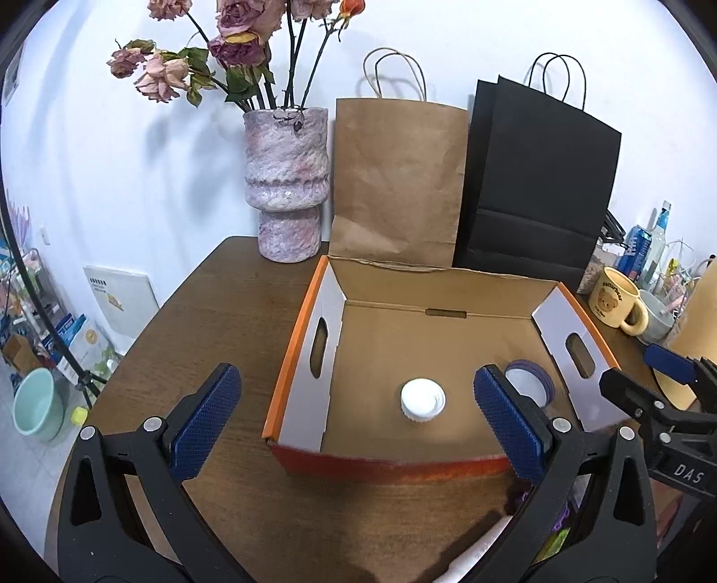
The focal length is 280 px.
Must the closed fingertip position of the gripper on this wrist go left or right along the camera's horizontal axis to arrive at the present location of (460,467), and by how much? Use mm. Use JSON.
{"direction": "right", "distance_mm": 68}

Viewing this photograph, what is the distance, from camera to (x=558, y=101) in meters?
0.248

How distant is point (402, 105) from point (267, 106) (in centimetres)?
19.1

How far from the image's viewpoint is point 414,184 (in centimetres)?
38.5

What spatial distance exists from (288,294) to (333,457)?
261mm

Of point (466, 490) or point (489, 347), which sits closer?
point (466, 490)

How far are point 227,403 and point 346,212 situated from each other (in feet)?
1.263

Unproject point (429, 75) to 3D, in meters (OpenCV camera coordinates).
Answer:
(0.118, -0.335, 0.338)

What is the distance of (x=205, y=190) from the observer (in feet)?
1.587

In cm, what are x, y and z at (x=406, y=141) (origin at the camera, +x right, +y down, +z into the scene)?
(7.2, -20.7, 36.0)

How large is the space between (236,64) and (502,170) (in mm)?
362

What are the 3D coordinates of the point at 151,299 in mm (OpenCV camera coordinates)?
(-623, 46, 671)

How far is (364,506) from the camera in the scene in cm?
15.9

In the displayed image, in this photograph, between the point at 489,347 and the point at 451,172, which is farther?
the point at 451,172

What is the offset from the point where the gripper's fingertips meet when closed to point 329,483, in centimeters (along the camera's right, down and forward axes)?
(-2.1, 12.0, 4.3)

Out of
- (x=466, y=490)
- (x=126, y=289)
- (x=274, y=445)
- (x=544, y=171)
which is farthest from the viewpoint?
(x=126, y=289)

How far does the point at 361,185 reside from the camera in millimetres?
407

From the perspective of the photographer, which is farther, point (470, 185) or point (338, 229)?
point (338, 229)

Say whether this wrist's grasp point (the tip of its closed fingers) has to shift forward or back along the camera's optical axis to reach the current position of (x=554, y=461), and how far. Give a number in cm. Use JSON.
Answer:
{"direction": "back", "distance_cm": 8.6}

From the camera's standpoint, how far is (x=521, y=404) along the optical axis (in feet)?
0.236

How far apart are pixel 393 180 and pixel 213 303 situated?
0.312m

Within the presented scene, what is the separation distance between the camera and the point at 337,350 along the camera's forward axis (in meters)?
0.290

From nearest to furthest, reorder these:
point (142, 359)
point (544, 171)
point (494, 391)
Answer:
1. point (494, 391)
2. point (142, 359)
3. point (544, 171)

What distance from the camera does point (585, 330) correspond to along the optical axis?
0.243 m

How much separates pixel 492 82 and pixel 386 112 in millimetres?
174

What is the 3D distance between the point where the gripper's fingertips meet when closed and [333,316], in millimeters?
171

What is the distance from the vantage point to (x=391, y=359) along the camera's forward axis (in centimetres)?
28.6
